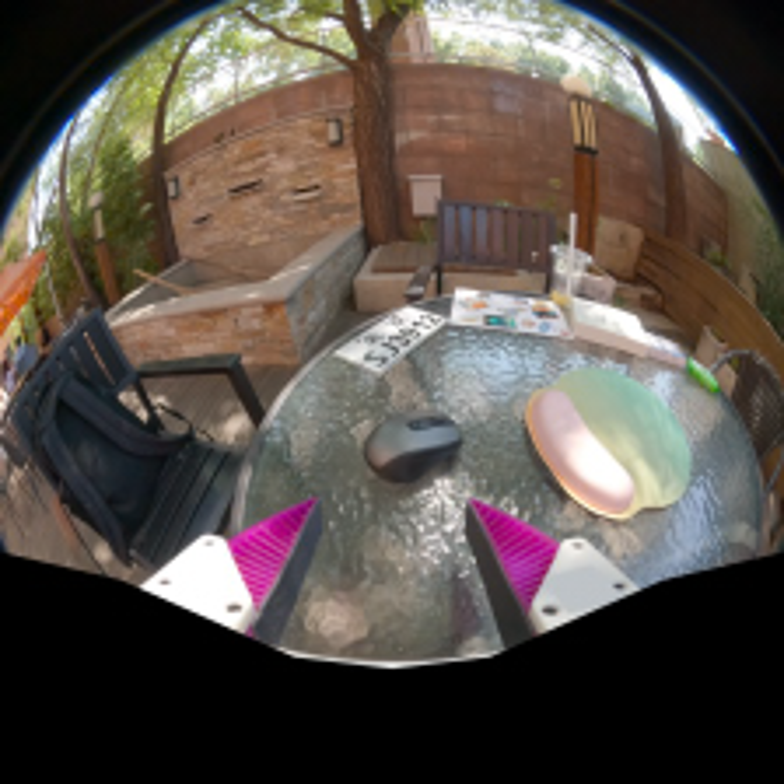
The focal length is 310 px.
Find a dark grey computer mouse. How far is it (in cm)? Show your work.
Pixel: (414, 446)
Edge pixels: (365, 448), (456, 448)
Size in pixels = 456 - 365 = 91 px
Physical size ≈ 8.1 cm
Distance = focal length * physical size / size in pixels = 310 * 8.1 / 91 = 27.6 cm
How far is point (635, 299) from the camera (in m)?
2.272
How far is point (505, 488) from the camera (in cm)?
24.7
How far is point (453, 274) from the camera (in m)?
2.032
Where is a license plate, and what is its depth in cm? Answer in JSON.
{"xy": [386, 337], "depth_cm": 44.8}
